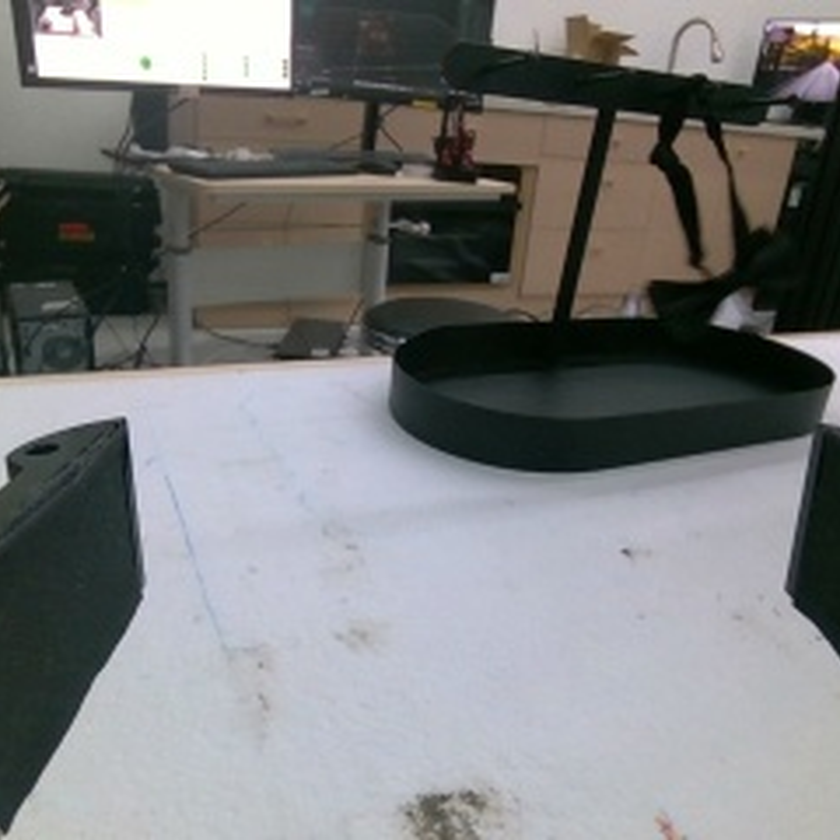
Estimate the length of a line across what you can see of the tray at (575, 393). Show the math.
Real size ~ 25.8 cm
Opposite edges: (390, 395), (827, 395)
Size in pixels = 827 - 390 = 437 px
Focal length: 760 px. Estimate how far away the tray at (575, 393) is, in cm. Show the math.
Distance from the camera = focal length * real size / size in pixels = 760 * 25.8 / 437 = 44.9 cm
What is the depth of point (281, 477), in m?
0.358
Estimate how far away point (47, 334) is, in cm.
163.1
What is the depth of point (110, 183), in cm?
259.3
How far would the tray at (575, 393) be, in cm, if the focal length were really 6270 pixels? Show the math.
Distance from the camera = focal length * real size / size in pixels = 6270 * 25.8 / 437 = 370.2 cm
